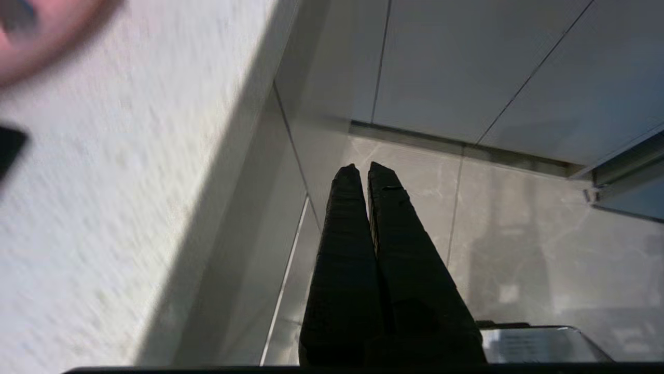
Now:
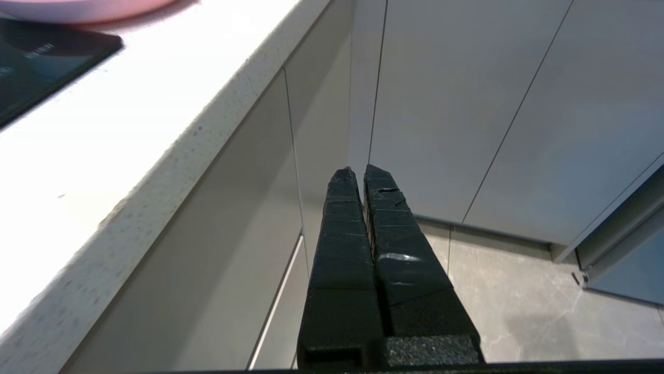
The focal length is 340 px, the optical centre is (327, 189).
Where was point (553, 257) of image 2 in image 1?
[568, 175]
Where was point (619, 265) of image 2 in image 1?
[637, 189]
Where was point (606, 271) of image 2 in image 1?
[621, 193]
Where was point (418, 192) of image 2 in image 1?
[432, 114]
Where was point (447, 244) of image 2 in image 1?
[459, 161]
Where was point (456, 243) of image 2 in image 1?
[468, 161]
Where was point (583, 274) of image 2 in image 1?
[596, 191]
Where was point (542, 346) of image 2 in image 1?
[541, 262]
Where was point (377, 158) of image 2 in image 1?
[388, 80]
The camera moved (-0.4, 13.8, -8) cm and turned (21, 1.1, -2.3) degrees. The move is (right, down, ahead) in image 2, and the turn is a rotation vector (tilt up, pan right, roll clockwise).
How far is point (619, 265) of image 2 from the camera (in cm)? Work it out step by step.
In image 1: (637, 189)
Lens distortion: too large to triangulate
Estimated depth ≈ 88.8 cm
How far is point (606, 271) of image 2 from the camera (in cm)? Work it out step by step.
In image 1: (621, 193)
Lens distortion: too large to triangulate
Estimated depth ≈ 92.4 cm
